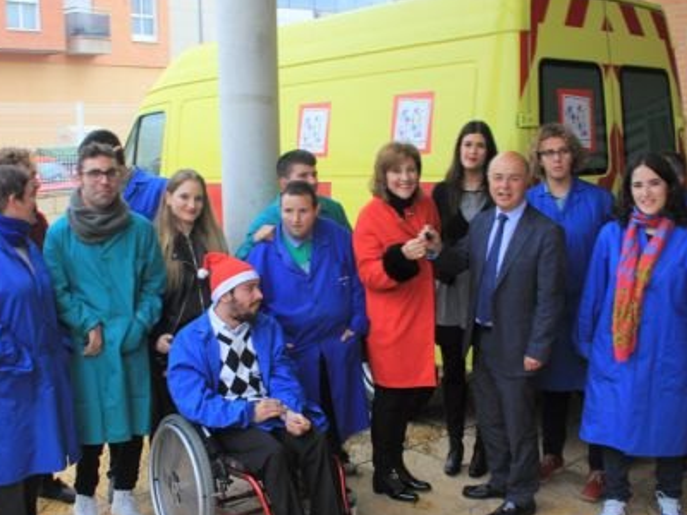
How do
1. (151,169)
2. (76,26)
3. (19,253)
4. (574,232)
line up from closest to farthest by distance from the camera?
(19,253) → (574,232) → (151,169) → (76,26)

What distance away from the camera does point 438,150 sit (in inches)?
201

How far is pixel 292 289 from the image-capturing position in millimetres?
3858

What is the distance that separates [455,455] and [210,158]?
11.1ft

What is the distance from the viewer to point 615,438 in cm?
386

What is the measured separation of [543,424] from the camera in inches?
184

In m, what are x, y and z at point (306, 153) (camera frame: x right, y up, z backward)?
(-0.18, 0.51, -4.29)

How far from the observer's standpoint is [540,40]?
15.6 feet

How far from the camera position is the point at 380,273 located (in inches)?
158

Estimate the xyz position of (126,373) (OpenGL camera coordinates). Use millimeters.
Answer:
(-947, -505, -3777)

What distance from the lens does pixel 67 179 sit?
11.2 m

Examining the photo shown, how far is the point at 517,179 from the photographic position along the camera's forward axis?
389cm

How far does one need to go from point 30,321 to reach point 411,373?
174cm

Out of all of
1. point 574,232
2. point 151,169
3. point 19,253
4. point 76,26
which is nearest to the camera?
point 19,253

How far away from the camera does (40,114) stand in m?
11.8

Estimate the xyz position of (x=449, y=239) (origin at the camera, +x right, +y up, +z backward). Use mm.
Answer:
(529, 89, -4392)

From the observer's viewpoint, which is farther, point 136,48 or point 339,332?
point 136,48

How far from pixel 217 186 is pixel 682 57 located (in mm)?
4346

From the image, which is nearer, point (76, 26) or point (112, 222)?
point (112, 222)

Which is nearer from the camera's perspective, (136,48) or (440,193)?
(440,193)

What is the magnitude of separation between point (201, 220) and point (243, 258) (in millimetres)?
271

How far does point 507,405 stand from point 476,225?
2.78ft

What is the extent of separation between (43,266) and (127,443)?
3.09 feet
